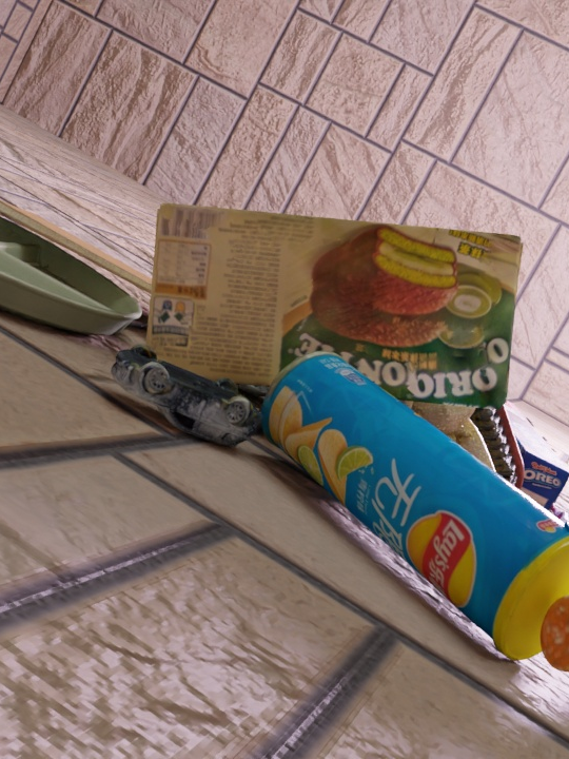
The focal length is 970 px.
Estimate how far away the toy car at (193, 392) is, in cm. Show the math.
Endpoints: (111, 370), (260, 427)
Actual span ≈ 9.1 cm
Span in the image = √((260 − 111)² + (427 − 370)²) = 160 px
Distance = focal length × actual span / span in the image = 970 × 9.1 / 160 = 55.2 cm
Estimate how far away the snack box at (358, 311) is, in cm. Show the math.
Endpoints: (152, 288), (513, 323)
Actual span ≈ 24.3 cm
Span in the image = √((513 − 152)² + (323 − 288)²) = 363 px
Distance = focal length × actual span / span in the image = 970 × 24.3 / 363 = 64.9 cm
